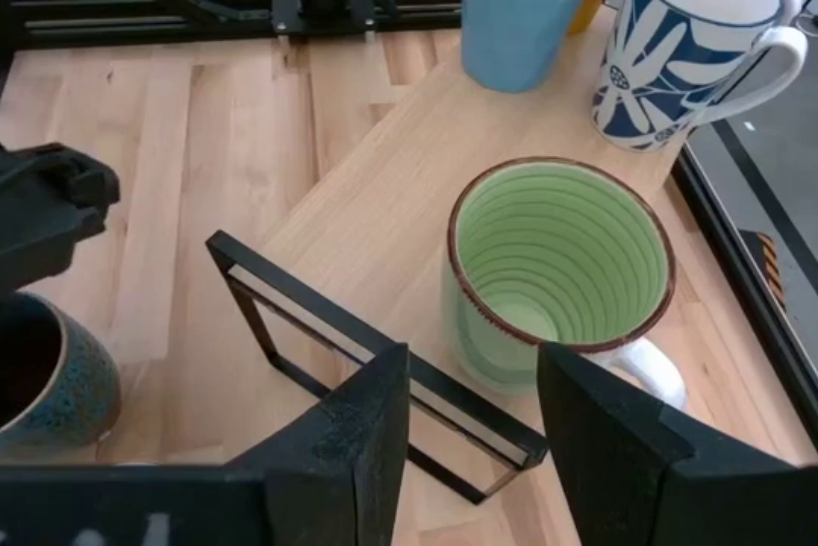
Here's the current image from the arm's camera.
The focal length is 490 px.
From the camera's view, would pushing the green mug located at <559, 272> on its right side make it slide toward the white blue-patterned mug located at <683, 43>?
no

Which direction, right or left, would the green mug located at <559, 272> need to go to end up on the other side of the white blue-patterned mug located at <683, 43> as seen by the camera?
right

